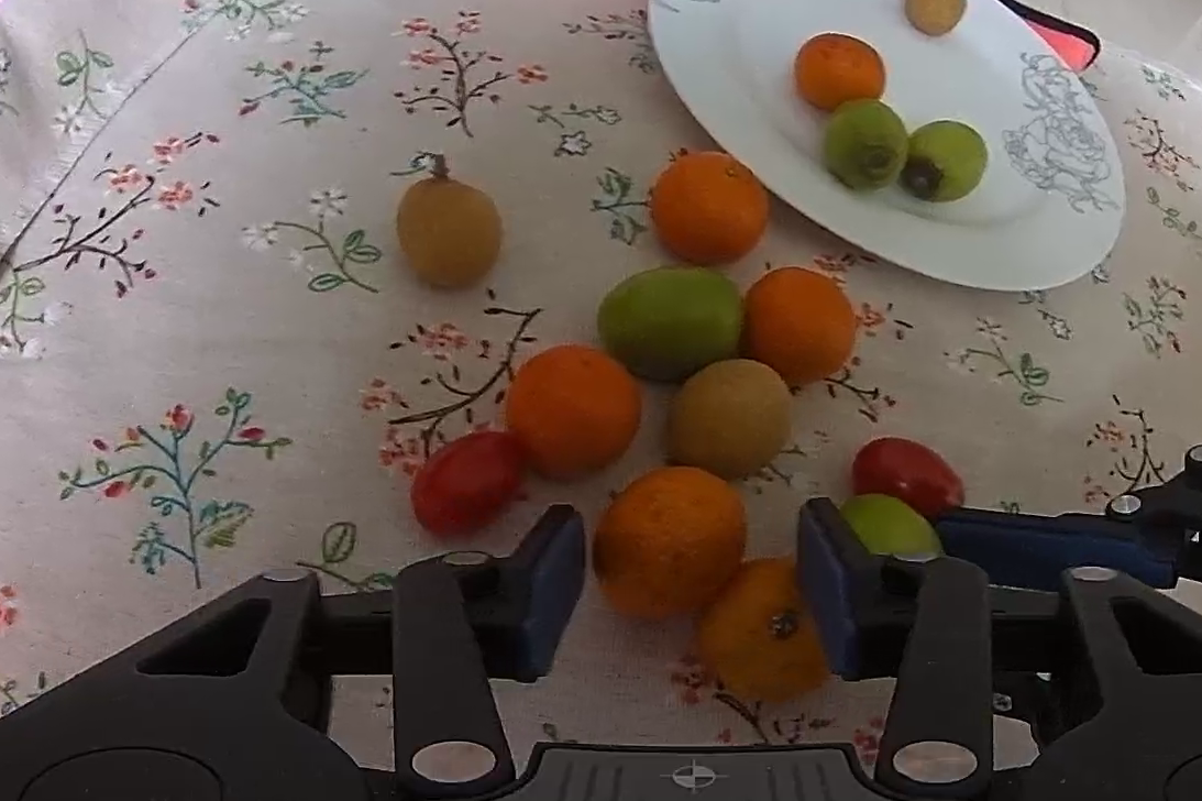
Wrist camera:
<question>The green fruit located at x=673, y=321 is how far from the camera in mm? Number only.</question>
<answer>195</answer>
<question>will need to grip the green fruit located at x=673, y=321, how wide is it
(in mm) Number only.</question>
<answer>35</answer>
